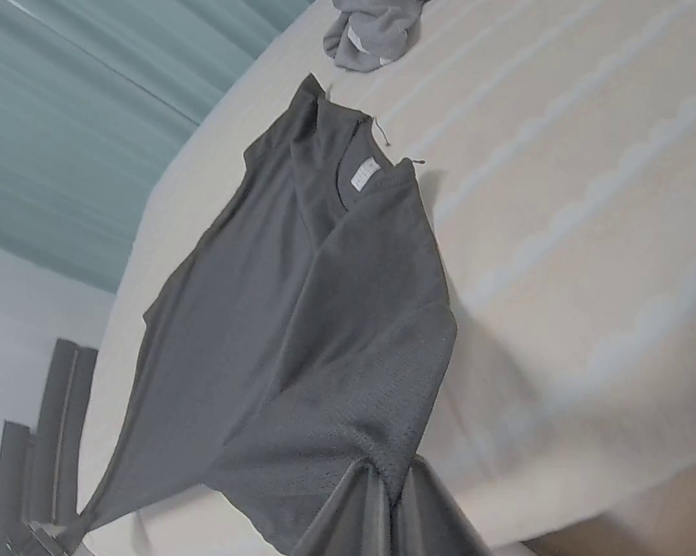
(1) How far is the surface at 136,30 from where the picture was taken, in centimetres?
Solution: 113.9 centimetres
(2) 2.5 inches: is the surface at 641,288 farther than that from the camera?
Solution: yes
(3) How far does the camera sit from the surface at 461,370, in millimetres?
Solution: 177 millimetres
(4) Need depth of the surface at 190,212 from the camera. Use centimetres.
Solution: 71.1 centimetres
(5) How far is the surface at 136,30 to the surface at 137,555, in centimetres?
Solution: 178.7 centimetres
